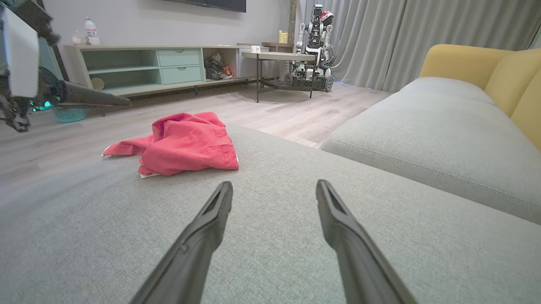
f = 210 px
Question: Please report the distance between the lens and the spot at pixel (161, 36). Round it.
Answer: ~6 ft

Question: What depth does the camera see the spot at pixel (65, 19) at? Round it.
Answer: ~5 ft

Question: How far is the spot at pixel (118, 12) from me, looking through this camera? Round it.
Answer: ~5 ft

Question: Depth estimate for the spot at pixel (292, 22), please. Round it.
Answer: ~10 ft

